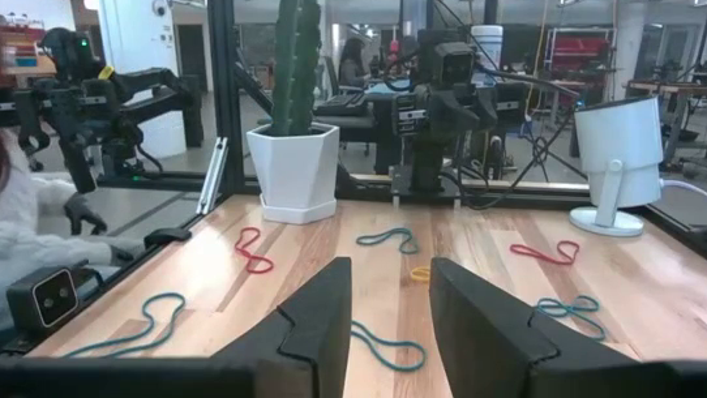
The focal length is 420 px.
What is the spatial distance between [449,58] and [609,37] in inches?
179.52

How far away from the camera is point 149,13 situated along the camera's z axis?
3353 mm

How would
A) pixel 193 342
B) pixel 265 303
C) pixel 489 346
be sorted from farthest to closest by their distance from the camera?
1. pixel 265 303
2. pixel 193 342
3. pixel 489 346

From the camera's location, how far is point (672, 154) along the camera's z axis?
4092 millimetres

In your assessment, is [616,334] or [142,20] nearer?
[616,334]

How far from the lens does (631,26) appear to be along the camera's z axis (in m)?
4.160

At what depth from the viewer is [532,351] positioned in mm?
61

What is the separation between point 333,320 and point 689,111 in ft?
17.227

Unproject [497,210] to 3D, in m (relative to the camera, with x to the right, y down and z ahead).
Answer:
(0.249, 0.020, 0.735)

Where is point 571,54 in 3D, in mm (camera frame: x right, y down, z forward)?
(2190, -1452, 4240)

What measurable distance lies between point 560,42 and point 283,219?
176.44 inches

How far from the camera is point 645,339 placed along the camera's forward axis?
39.7 cm

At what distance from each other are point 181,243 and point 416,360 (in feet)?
1.228

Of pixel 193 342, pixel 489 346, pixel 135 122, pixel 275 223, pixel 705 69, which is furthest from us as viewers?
pixel 705 69

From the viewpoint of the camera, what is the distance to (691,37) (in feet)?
13.009

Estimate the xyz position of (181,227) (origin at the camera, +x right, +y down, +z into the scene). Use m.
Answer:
(-0.258, 0.043, 0.635)

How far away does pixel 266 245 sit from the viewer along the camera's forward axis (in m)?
0.586

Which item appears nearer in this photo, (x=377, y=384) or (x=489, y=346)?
(x=489, y=346)

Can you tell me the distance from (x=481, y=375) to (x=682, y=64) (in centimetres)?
520.0

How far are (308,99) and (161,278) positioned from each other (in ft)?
1.059

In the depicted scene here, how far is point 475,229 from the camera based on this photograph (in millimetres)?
655

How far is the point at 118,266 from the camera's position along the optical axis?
53.5 cm
